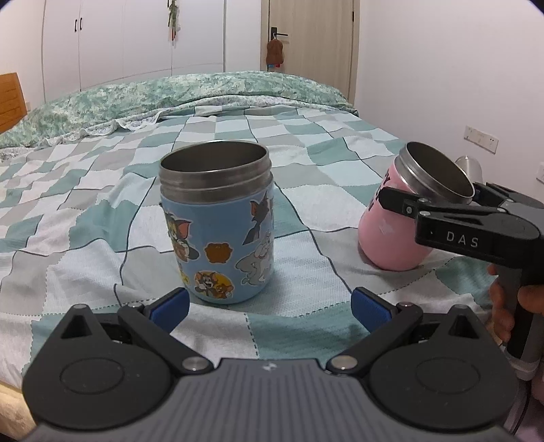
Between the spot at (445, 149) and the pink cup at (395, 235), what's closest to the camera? The pink cup at (395, 235)
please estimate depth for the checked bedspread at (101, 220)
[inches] 10.3 in
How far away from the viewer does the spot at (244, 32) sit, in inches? 63.4 in
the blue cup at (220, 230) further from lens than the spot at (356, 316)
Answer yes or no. Yes
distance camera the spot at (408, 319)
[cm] 8.1 cm
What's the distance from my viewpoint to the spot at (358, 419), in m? 0.040 m
